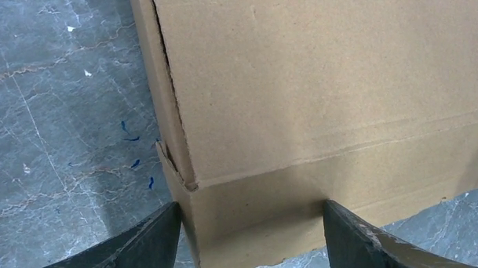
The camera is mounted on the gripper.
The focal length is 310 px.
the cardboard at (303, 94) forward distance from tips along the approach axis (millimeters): 27
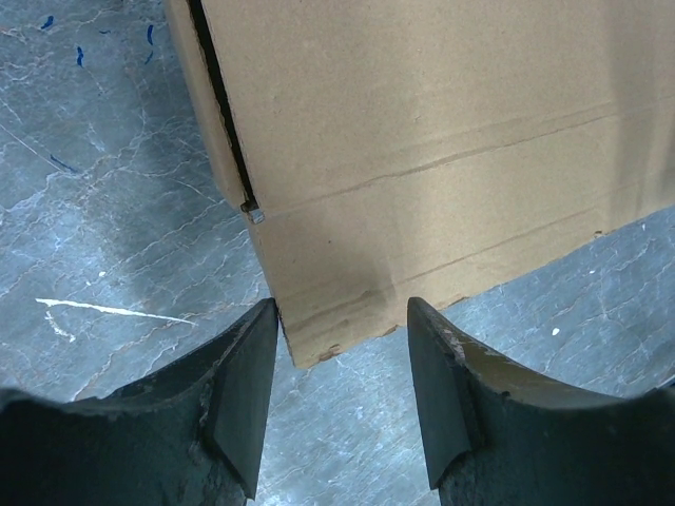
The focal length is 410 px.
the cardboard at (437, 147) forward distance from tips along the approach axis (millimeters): 35
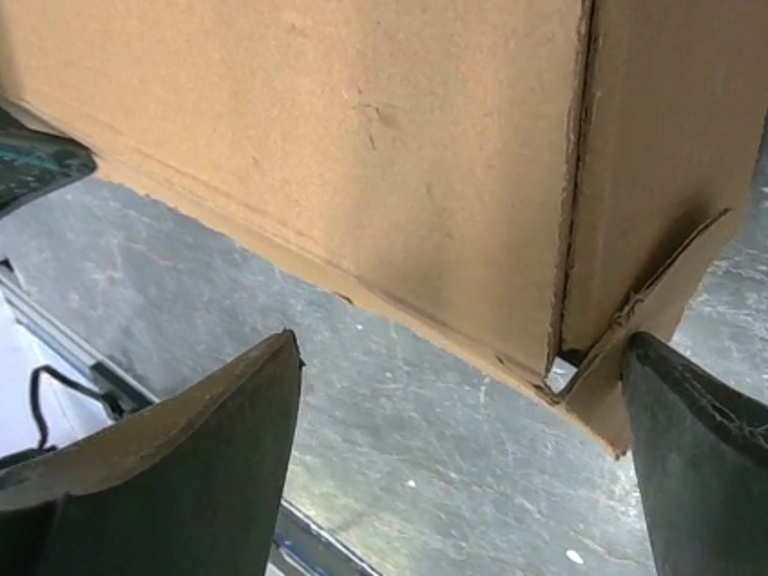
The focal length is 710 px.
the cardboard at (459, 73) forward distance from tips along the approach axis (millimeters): 11
